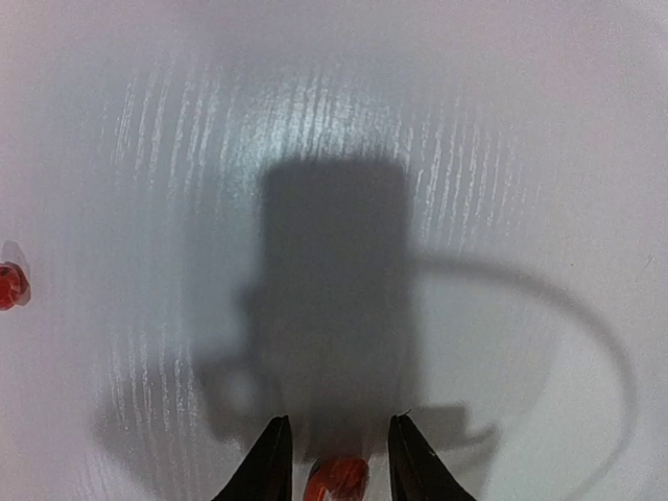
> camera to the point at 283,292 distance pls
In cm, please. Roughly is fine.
9 centimetres
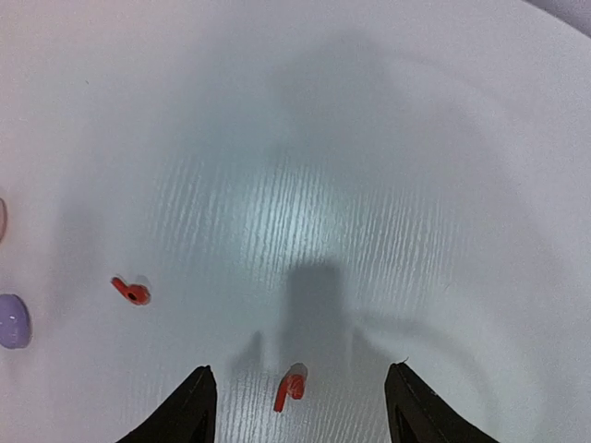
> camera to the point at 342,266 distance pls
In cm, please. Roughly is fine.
21 centimetres
